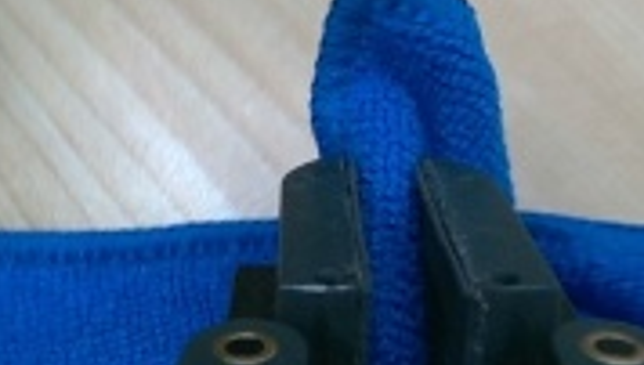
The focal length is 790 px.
(1) hey which is further back, pixel column 642, row 175 or the blue cloth located at column 399, row 66
Answer in JSON.
Solution: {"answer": "pixel column 642, row 175"}
(2) hey which is further back, pixel column 569, row 352 or pixel column 537, row 186
Answer in JSON.
Solution: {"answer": "pixel column 537, row 186"}
(3) hey which is further back, pixel column 558, row 186 or pixel column 435, row 363
Answer in JSON.
Solution: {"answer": "pixel column 558, row 186"}
(4) hey which is further back, pixel column 63, row 225 or pixel column 381, row 352
Answer in JSON.
Solution: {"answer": "pixel column 63, row 225"}
(5) How far is the blue cloth located at column 399, row 66 located from pixel column 63, row 225? (Unit: centimetres) Answer in JSON.
Solution: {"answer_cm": 7.9}
(6) What's the spatial distance between pixel column 569, row 352 and pixel column 642, row 175? (Unit: centimetres) Answer in JSON.
Solution: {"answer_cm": 10.0}
